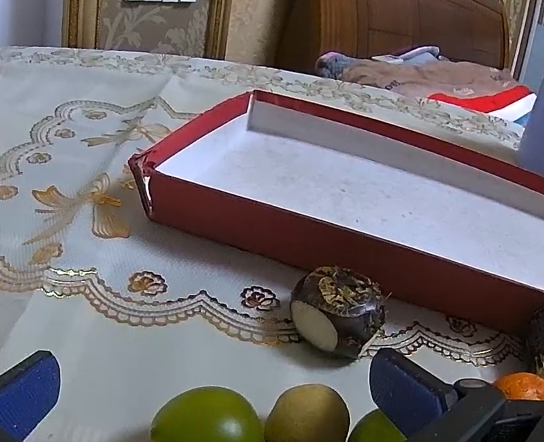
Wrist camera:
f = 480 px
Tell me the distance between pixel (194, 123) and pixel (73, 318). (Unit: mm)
Around 169mm.
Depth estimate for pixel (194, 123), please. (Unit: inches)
The camera is 12.4in from pixel (194, 123).
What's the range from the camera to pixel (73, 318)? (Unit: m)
0.185m or so.
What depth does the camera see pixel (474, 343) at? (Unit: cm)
Roughly 22.2cm.
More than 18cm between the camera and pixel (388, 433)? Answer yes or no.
no
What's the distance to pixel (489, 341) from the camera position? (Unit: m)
Maybe 0.225m.
